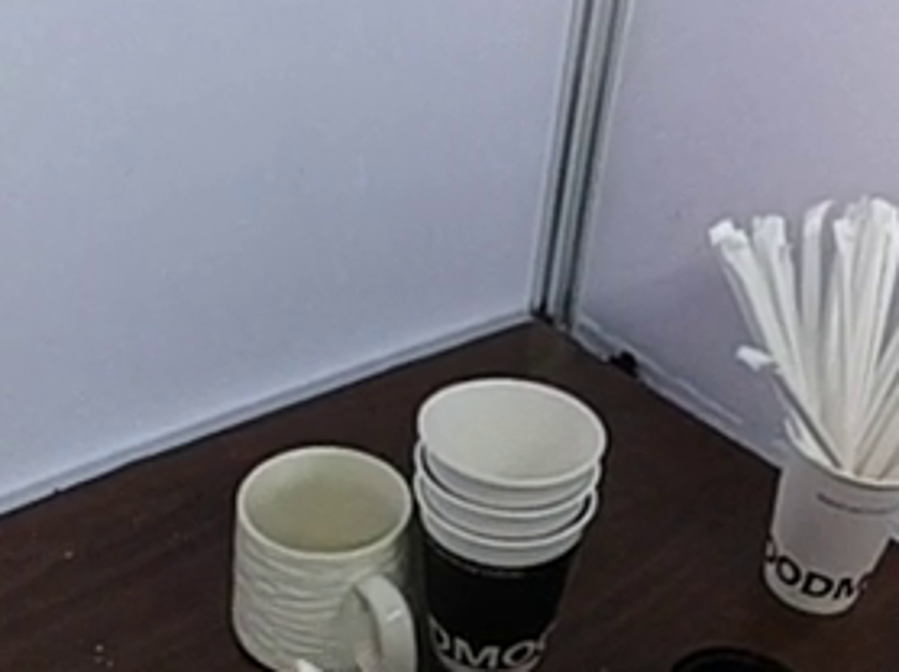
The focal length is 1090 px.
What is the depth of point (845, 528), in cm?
60.9
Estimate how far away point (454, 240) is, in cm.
84.5
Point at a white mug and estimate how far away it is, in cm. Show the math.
Position in the image: (321, 515)
Endpoints: (234, 570), (409, 570)
Apparent size = 409 − 234 = 175 px
True size ≈ 9.0 cm
Distance = focal length × true size ÷ apparent size = 1090 × 9.0 ÷ 175 = 56.1 cm
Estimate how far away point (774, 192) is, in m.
0.780
